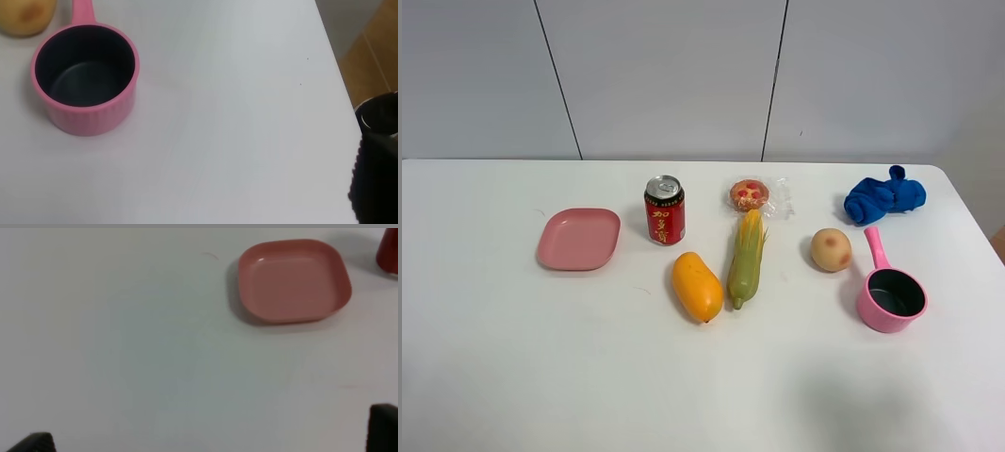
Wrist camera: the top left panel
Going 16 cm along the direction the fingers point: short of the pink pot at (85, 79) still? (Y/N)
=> Y.
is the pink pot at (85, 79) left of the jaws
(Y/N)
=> Y.
